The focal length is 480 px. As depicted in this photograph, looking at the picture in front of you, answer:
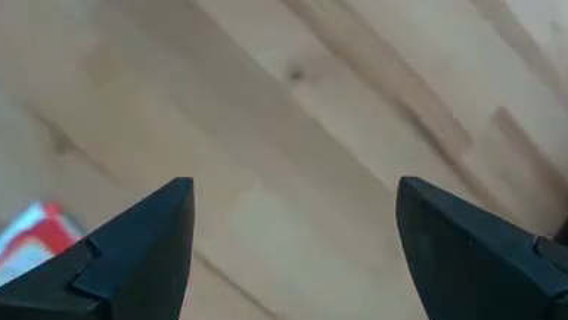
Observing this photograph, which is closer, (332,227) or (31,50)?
(31,50)

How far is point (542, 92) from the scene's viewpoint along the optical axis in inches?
12.14

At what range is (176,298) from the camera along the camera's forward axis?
3.62 inches

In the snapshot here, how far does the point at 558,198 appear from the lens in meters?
0.327

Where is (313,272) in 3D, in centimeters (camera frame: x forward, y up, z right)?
(27.5, -6.2, 1.6)

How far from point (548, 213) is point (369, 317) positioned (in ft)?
0.461

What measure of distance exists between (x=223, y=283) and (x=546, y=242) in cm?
20.3

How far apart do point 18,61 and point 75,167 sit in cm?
5.5

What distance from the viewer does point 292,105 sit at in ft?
0.837

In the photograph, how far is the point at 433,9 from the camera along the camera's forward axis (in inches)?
10.75

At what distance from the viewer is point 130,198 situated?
0.772 ft

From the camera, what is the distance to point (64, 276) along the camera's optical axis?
0.063m

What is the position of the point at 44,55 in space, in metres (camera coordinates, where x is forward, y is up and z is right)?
(0.212, 0.048, -0.110)

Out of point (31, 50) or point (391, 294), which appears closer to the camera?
point (31, 50)

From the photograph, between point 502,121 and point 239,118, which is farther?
point 502,121

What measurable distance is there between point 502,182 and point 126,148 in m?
0.229

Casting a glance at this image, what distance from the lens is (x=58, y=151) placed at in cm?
22.0

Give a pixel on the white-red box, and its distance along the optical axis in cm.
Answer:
(14, 249), 20.6 cm
